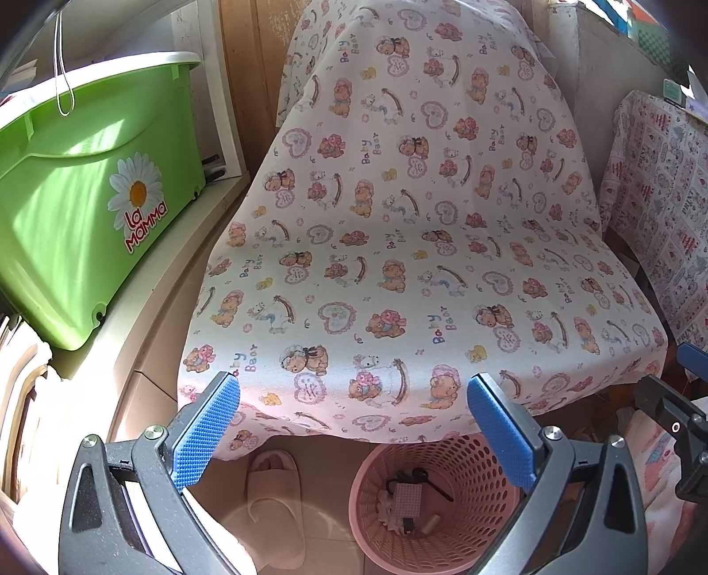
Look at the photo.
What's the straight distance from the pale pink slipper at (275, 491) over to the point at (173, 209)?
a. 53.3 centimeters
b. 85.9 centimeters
a
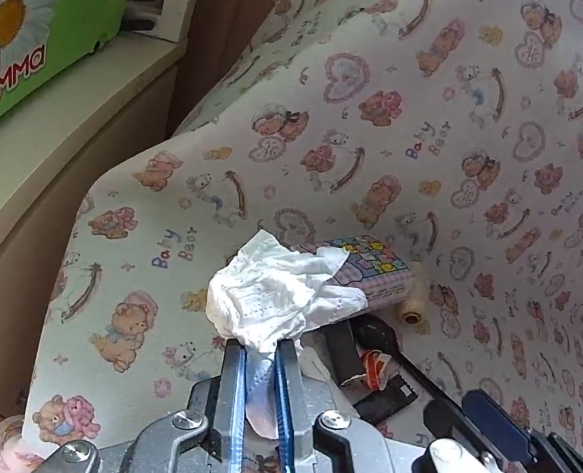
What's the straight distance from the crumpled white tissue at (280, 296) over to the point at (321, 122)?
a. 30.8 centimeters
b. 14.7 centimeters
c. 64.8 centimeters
b
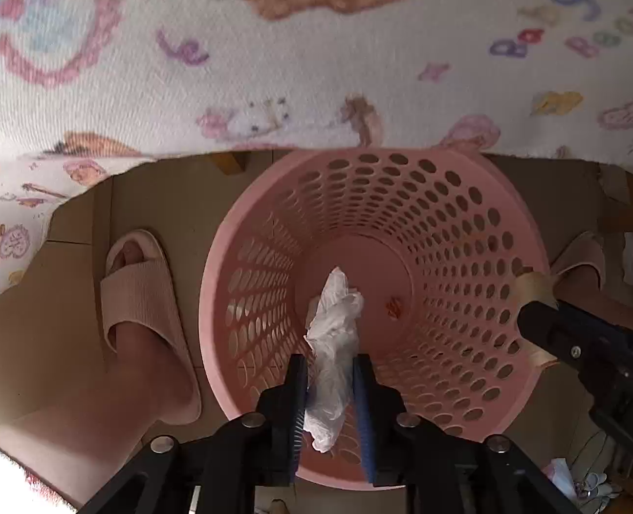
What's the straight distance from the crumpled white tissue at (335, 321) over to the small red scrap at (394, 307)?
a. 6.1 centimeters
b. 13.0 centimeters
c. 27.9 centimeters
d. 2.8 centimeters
c
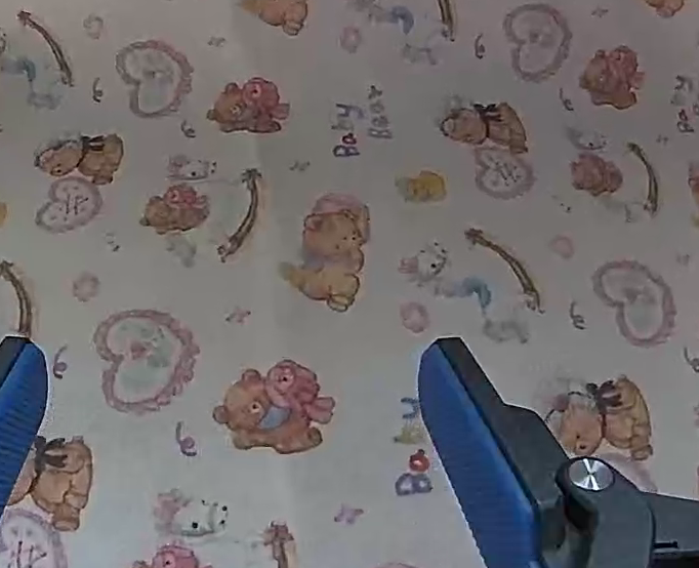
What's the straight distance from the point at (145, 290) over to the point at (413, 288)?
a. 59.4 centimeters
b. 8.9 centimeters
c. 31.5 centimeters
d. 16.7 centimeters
b
